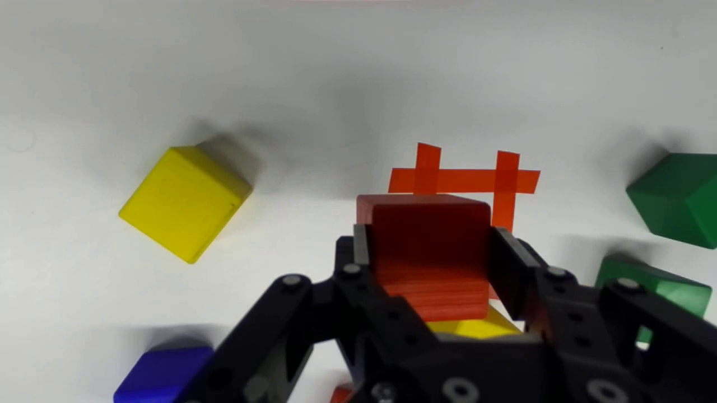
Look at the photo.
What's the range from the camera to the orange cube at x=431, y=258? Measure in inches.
6.2 inches.
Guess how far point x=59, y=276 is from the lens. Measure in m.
0.259 meters.
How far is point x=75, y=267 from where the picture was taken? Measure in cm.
25.9 centimeters.
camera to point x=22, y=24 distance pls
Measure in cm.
23.4 centimeters.
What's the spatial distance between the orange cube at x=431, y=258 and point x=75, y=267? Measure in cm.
24.3 centimeters.
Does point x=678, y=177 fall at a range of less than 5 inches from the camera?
No.
